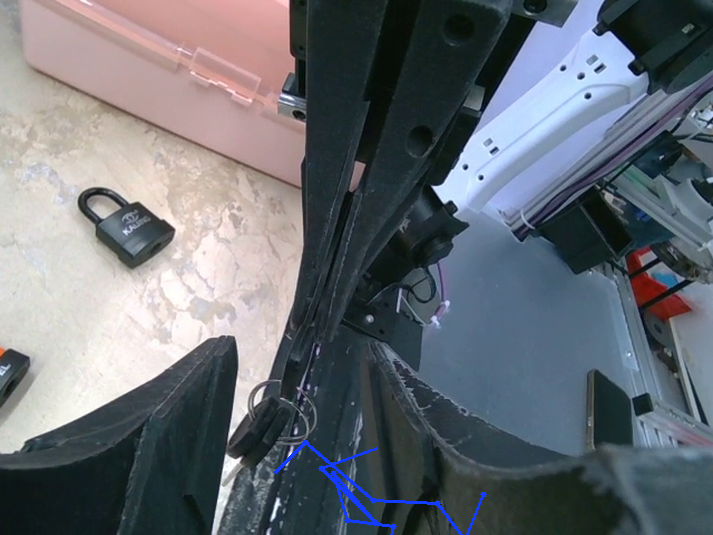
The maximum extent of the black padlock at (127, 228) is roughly 92 mm.
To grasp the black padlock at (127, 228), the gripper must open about 52 mm.
